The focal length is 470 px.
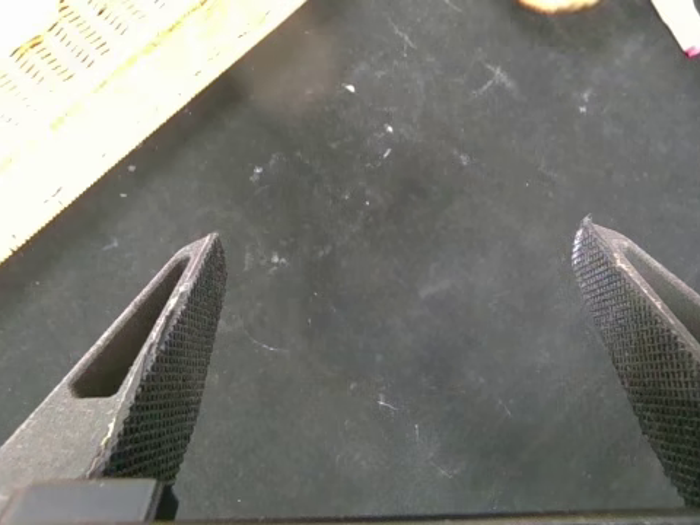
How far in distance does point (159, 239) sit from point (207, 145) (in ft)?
0.215

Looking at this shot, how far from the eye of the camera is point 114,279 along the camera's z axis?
28.1cm

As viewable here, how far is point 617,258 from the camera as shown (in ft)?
0.332

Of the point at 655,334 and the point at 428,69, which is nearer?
the point at 655,334

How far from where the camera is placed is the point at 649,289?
93mm

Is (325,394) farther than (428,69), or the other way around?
(428,69)

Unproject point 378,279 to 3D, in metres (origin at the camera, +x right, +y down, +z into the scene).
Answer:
(0.017, 0.010, 0.280)

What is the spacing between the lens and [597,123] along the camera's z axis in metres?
0.295

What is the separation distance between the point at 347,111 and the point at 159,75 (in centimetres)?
11.1

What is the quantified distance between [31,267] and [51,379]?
0.068 meters

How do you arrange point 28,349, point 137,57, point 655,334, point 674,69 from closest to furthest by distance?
1. point 655,334
2. point 137,57
3. point 28,349
4. point 674,69

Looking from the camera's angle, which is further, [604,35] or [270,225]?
[604,35]

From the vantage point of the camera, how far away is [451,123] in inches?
11.64

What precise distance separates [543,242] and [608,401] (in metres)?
0.098

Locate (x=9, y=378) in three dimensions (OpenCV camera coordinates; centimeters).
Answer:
(-19.4, 6.6, 27.2)

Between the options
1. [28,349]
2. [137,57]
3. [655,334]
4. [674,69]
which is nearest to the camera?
[655,334]

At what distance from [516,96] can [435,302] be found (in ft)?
0.471

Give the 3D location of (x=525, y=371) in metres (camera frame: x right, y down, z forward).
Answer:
(0.101, 0.063, 0.268)

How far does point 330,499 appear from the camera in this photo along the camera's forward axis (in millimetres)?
261

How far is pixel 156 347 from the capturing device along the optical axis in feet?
0.263

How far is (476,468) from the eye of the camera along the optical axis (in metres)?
0.262

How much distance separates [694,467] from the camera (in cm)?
7.8

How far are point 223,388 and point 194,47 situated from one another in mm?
197
